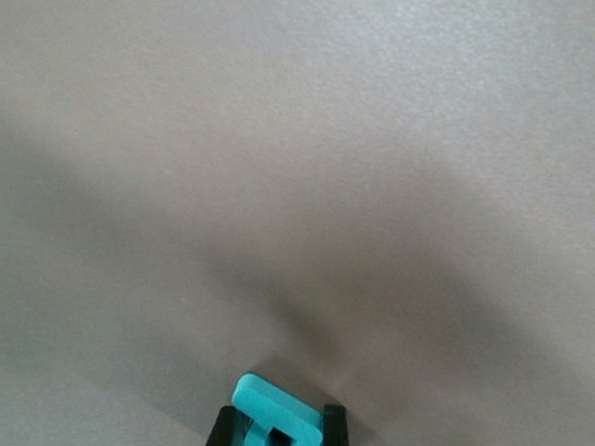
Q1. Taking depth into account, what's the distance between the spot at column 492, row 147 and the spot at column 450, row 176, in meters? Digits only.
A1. 0.013

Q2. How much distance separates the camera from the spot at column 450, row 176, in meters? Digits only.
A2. 0.135

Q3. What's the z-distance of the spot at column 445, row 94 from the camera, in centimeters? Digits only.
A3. 13.1

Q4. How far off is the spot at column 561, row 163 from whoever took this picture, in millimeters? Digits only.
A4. 130

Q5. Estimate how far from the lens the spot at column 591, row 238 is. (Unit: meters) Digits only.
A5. 0.132

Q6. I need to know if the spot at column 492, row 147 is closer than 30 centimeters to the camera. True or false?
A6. True.

